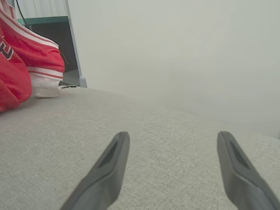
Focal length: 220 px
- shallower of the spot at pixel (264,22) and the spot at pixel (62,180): spot at pixel (62,180)
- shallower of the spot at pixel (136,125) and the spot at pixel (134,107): spot at pixel (136,125)
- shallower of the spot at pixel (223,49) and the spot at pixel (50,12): spot at pixel (223,49)
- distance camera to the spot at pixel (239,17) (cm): 54
